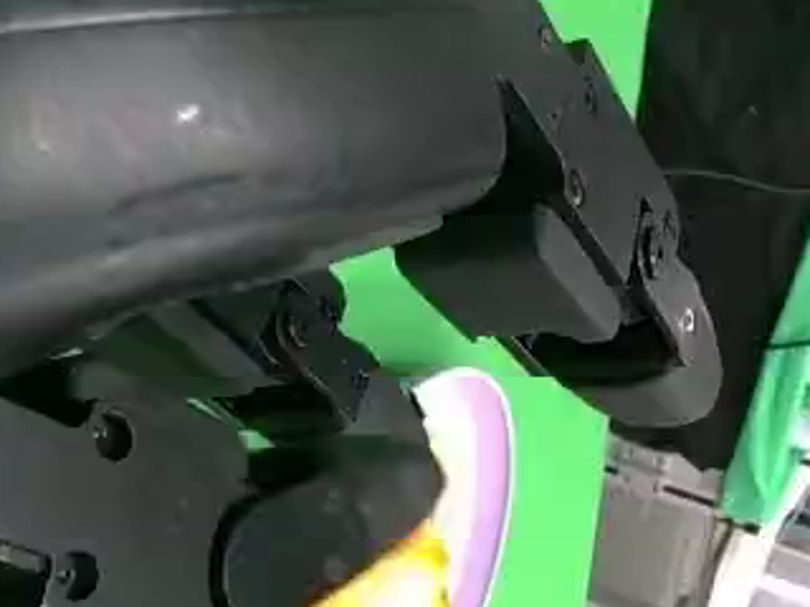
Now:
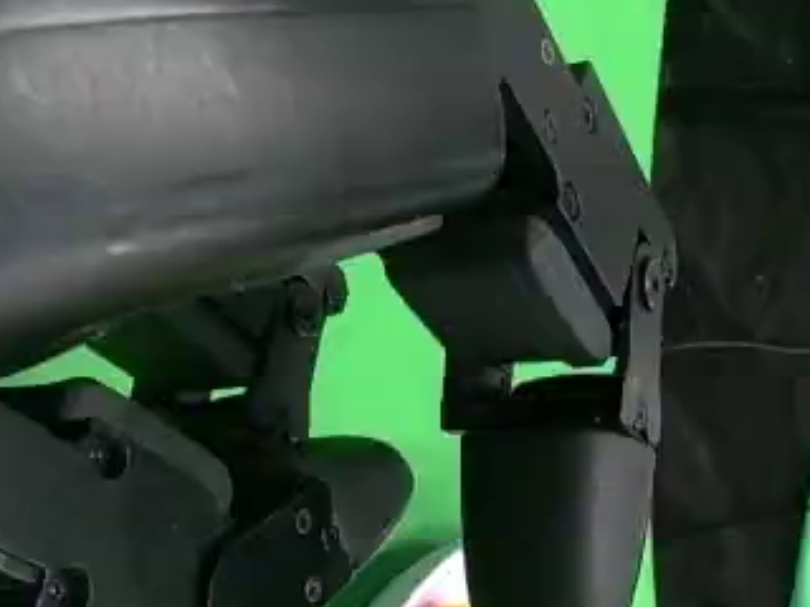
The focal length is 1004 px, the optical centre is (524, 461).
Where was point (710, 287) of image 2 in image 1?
[701, 114]
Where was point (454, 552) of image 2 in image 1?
[421, 383]
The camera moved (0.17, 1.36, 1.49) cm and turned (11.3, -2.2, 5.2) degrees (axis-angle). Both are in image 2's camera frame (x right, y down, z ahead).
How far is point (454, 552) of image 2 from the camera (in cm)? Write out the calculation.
In image 1: (421, 383)
Lens distortion: small
With the camera's turn undone = (421, 383) rotated by (-11.3, 2.2, -5.2) degrees = (462, 589)
Disparity in y = 589 - 552 = 37 px
Pixels from centre = 589 - 461 = 128 px
Depth = (focal length * move down - pixels from centre * move ahead) / disparity = (1004 * 1.36 - 128 * 1.49) / 37 = (1365.44 - 190.72) / 37 = 1174.72 / 37 = 31.7 cm
